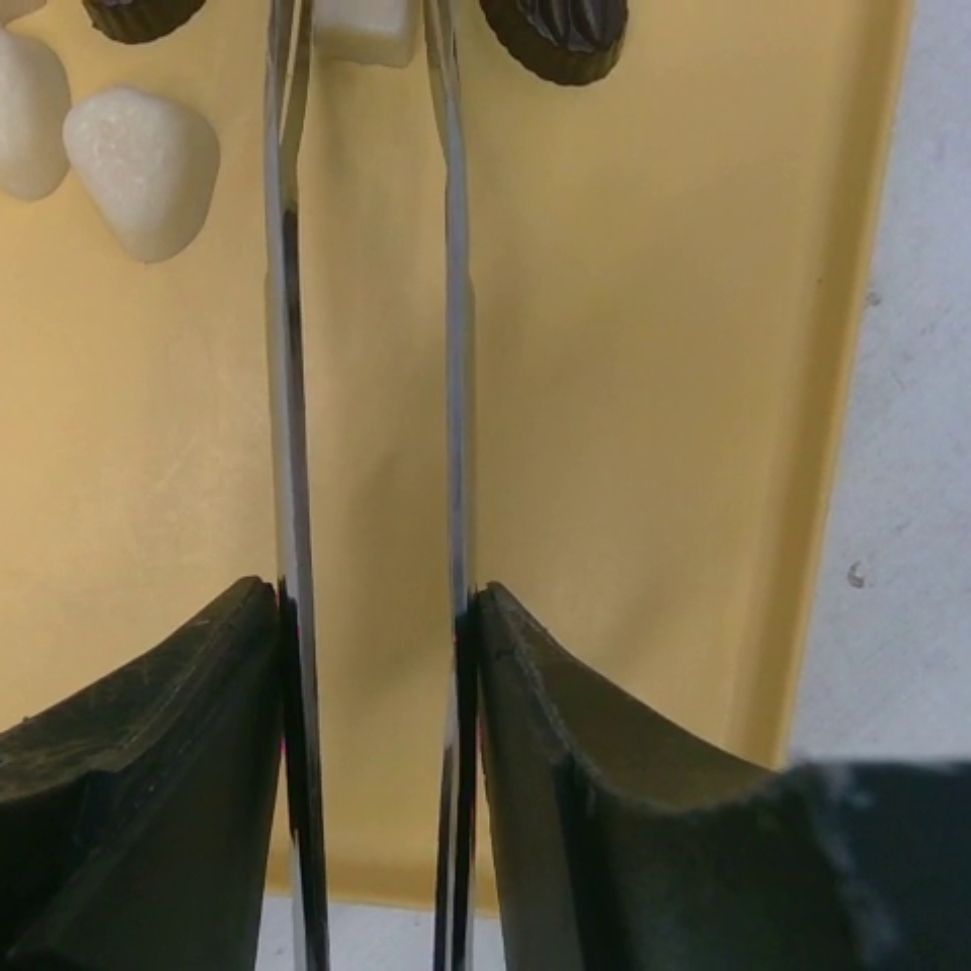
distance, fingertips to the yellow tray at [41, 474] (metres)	0.095
